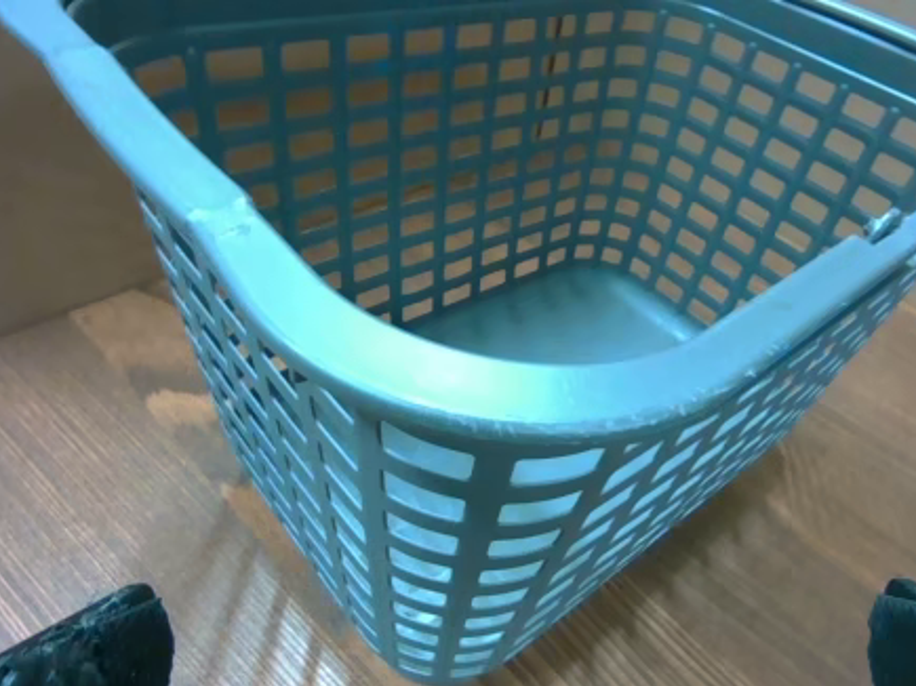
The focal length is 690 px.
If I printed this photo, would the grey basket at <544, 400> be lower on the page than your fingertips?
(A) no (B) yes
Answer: (A) no
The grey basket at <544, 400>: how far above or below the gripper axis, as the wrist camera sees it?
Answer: up: 0.013m
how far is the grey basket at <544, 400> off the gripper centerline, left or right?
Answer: right: 0.005m
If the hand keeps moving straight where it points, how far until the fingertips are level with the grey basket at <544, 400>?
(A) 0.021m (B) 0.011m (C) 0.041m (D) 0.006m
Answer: (C) 0.041m
